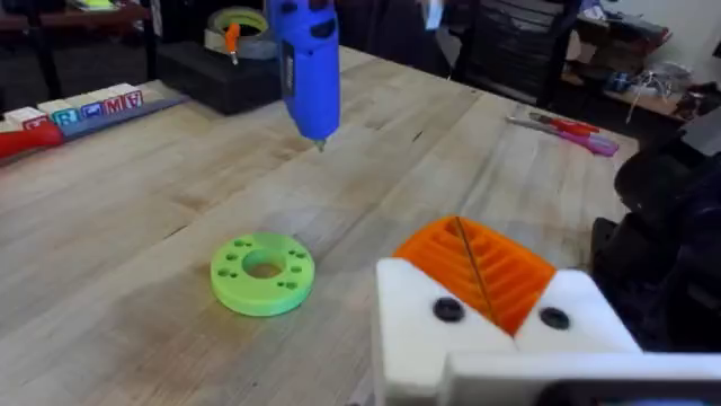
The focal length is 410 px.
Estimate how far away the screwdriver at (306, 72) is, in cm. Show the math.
Real span ≈ 4.4 cm
Edges: (280, 77), (339, 67)
Span in pixels = √((339 - 280)² + (77 - 67)²) = 60 px
Depth = focal length × real span / span in pixels = 410 × 4.4 / 60 = 30.1 cm
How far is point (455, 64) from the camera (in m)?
1.896
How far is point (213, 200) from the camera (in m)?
0.456
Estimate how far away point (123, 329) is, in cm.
31.1
